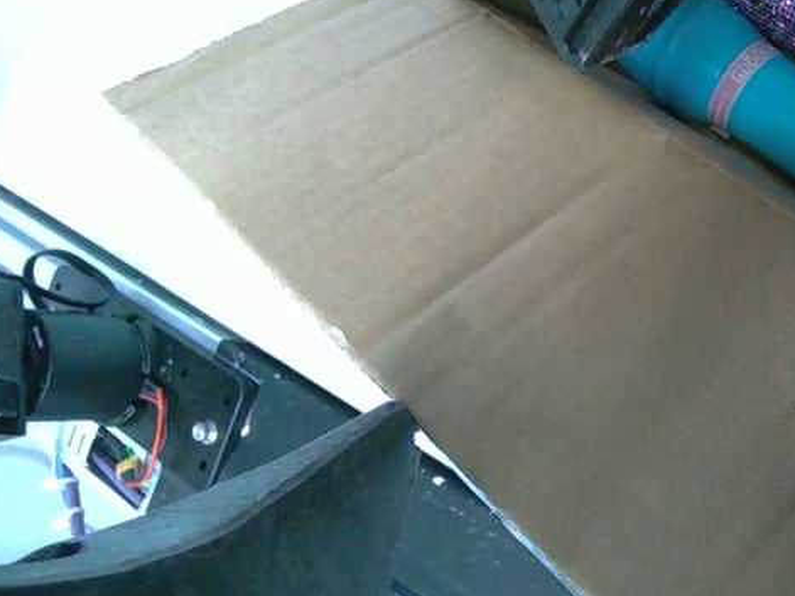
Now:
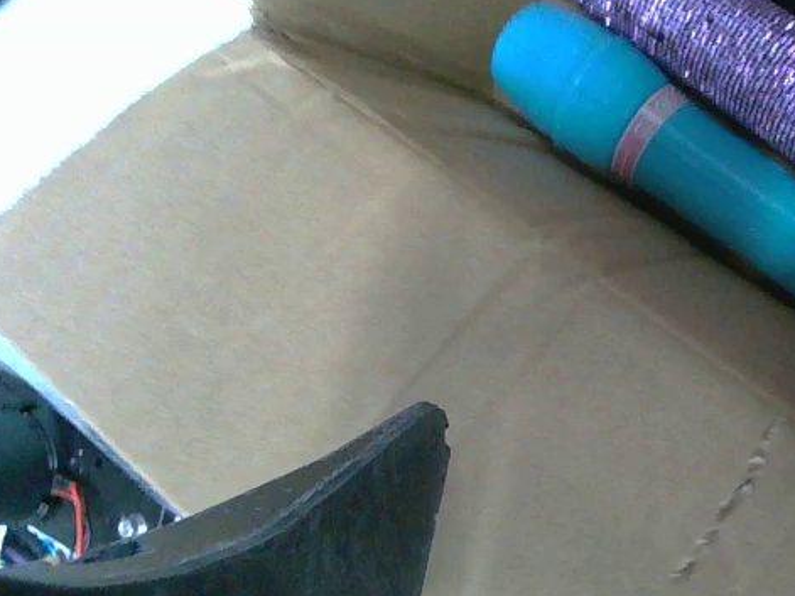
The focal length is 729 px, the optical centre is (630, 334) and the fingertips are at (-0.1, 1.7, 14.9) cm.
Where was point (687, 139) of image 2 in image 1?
[778, 89]
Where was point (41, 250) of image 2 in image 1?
[205, 92]
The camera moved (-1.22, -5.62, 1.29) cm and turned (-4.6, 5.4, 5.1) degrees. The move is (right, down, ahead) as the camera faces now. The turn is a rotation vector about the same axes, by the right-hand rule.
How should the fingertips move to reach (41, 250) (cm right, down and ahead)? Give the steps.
Same point in image 1: (205, 92)
Lens distortion: small
Corrected for the turn = (205, 92) rotated by (4.6, -5.4, -5.1) degrees = (67, 53)
Disparity in y = 53 - 250 = -197 px
Pixels from centre = 53 - 334 = -281 px
Depth = (focal length × move down - pixels from centre × move ahead) / disparity = (729 × (-5.62) - (-281) × 1.29) / (-197) = (-4096.98 - (-362.49)) / (-197) = -3734.49 / (-197) = 19.0 cm
Right of the camera ≈ -15.6 cm
Down from the camera ≈ -2.2 cm
Offset = (right, down, depth) - fingertips = (-15.6, -2.2, 19.0) - (-0.1, 1.7, 14.9) = (-15.5, -3.9, 4.1) cm
If I closed now, would that point be between the fingertips? no
